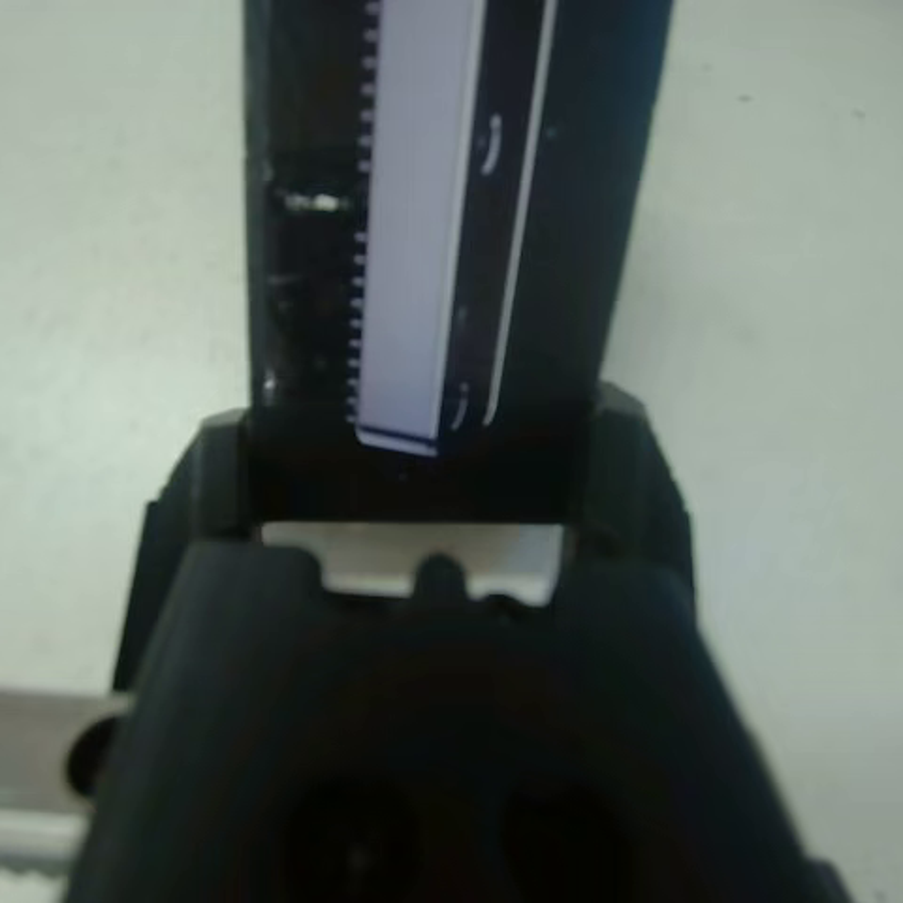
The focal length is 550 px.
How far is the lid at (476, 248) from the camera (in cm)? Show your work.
Physical size ≈ 6.0 cm
Opposite edges: (249, 248), (625, 248)
Size in pixels = 625 - 249 = 376 px
Distance from the camera = focal length * physical size / size in pixels = 550 * 6.0 / 376 = 8.8 cm
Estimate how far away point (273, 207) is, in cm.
8.7
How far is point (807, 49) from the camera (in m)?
0.17
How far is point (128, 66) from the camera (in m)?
0.15
